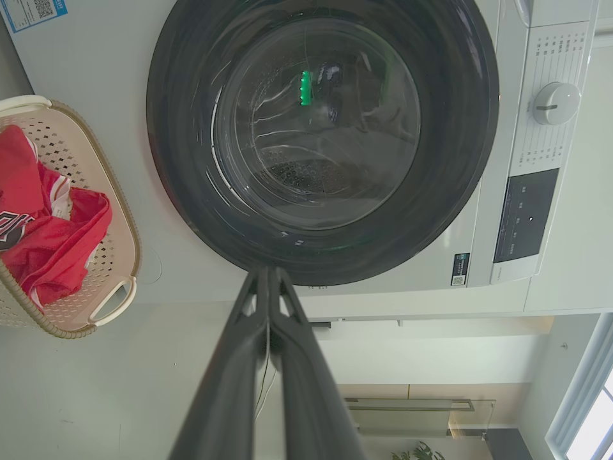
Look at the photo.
Straight-line distance, the spot at (523,35) to the spot at (484,263)? (in centimetres)
35.0 cm
How far away from the viewer does the spot at (288,130) sit? (in centimetres)
52.4 cm
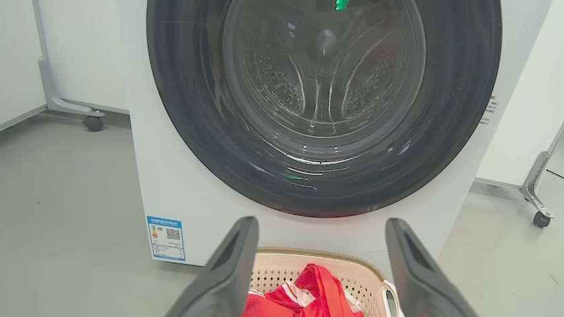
Straight-line distance, the spot at (222,70) to the spot at (451,99)? (in centimetres)
35.4 cm
How far away from the viewer does the spot at (222,70) sit? (in centimetres)
53.7 cm
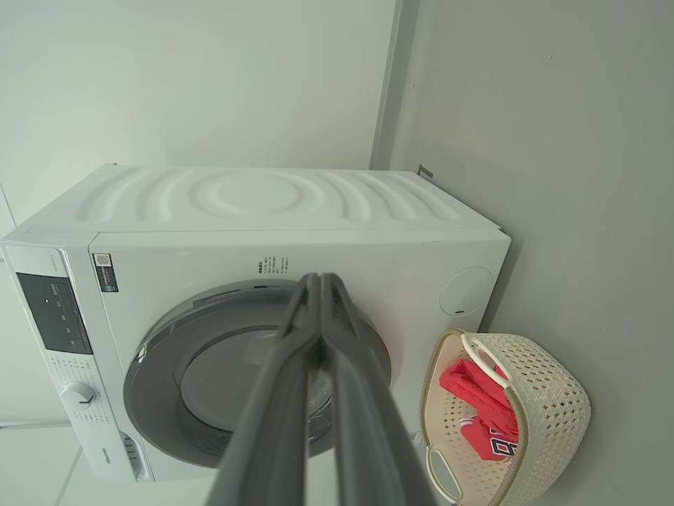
Straight-line distance, the spot at (481,88) to the spot at (279,196)? (in centimetres)
46.8 cm
How far away from the viewer does the spot at (606,466) sit? (in centimetres)
43.1 cm
